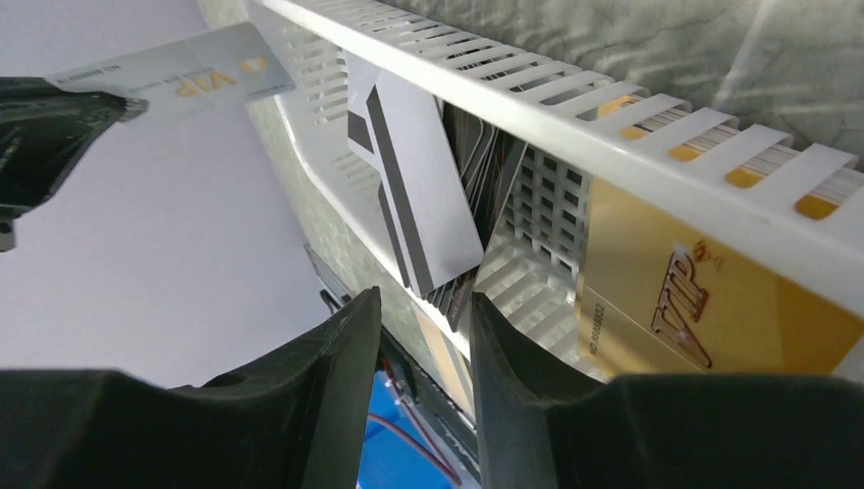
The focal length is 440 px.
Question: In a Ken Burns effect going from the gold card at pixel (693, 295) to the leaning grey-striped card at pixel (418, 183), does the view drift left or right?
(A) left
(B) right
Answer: (A)

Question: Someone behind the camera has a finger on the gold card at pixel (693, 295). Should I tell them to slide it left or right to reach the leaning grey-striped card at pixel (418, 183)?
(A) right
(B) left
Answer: (B)

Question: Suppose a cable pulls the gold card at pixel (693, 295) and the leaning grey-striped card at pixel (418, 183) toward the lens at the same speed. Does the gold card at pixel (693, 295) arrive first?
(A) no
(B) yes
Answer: (B)

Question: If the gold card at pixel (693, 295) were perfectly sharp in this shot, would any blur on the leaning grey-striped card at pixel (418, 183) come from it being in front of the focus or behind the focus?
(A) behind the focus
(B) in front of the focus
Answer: (A)

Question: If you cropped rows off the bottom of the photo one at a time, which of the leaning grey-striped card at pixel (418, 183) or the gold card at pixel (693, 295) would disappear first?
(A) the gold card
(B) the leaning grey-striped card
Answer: (A)

